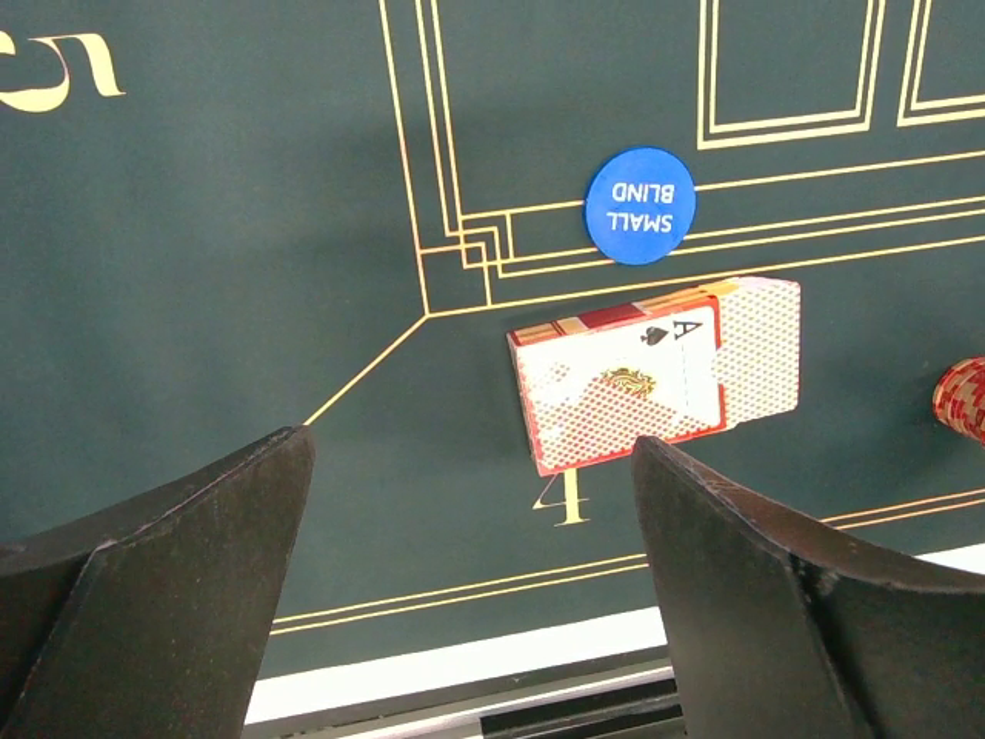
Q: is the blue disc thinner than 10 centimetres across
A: yes
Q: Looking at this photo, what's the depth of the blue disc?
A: 25.5 centimetres
